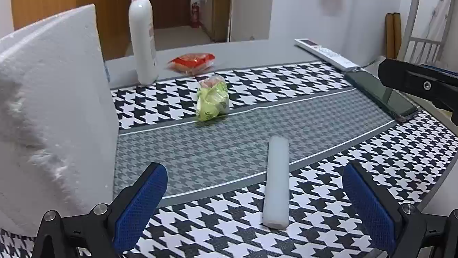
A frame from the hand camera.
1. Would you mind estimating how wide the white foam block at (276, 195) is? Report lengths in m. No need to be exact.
The width across the white foam block at (276, 195) works out to 0.02 m.
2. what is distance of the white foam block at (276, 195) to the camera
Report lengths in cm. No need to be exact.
The depth of the white foam block at (276, 195) is 18 cm.
